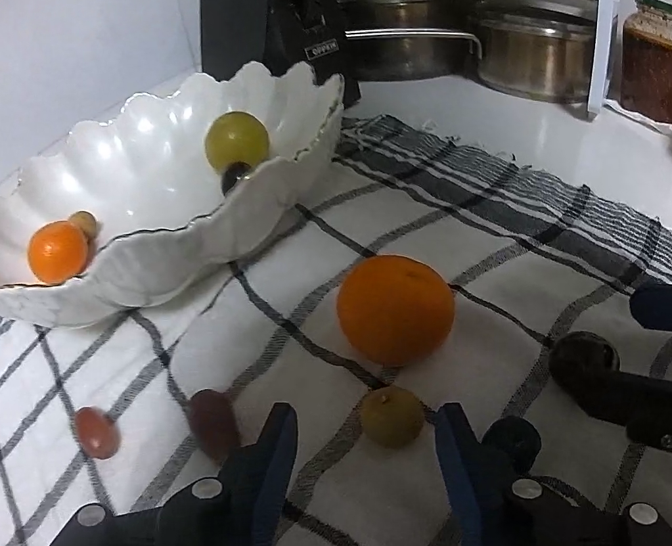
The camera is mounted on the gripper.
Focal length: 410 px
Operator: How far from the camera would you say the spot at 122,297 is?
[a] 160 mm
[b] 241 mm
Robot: a
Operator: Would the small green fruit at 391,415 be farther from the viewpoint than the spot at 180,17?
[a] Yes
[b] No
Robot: b
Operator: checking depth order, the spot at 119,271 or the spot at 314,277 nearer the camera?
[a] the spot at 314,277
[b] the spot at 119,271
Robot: b
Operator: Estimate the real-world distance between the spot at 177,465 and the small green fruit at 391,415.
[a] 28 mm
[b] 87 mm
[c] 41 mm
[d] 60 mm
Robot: b
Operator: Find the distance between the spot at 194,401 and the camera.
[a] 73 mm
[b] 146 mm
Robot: b
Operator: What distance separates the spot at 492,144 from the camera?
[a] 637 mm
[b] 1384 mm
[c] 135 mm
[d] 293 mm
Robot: d
